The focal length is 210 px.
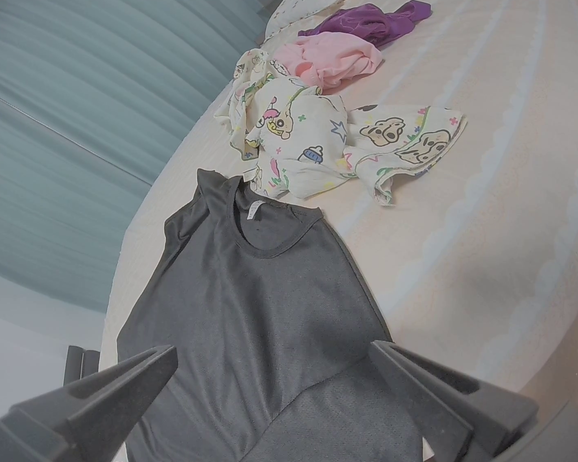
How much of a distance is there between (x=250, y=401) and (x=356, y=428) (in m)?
0.10

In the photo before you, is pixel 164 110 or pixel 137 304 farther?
pixel 164 110

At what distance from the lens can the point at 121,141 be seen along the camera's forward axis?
45.86 inches

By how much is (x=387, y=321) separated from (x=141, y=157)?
1744 millimetres

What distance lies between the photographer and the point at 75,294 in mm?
1484

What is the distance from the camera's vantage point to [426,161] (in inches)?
6.28

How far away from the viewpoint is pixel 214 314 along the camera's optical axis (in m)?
0.24

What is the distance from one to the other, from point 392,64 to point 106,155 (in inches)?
68.29

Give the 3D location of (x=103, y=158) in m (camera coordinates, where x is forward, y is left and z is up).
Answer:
(1.144, 1.322, 0.549)

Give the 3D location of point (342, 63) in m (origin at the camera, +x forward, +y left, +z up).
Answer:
(0.258, -0.081, 0.241)

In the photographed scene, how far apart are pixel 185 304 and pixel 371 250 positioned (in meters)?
0.28

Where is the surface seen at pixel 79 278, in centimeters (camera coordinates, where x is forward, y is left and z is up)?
(145.0, 205.7, -45.0)

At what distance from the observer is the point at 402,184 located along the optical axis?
17.4 centimetres

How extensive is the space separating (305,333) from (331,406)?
0.06 meters

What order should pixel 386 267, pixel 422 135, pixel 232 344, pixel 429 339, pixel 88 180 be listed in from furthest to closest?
pixel 88 180 → pixel 232 344 → pixel 422 135 → pixel 386 267 → pixel 429 339

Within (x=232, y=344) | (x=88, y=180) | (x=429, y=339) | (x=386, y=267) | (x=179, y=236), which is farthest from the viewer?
(x=88, y=180)

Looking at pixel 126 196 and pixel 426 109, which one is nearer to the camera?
pixel 426 109

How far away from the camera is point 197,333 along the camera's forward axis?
0.808ft

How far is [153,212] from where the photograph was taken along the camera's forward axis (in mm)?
761

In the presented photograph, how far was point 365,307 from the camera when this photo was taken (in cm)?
14.4

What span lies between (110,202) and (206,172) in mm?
1574

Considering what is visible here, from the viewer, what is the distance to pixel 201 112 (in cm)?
135.4

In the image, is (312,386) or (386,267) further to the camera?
(386,267)
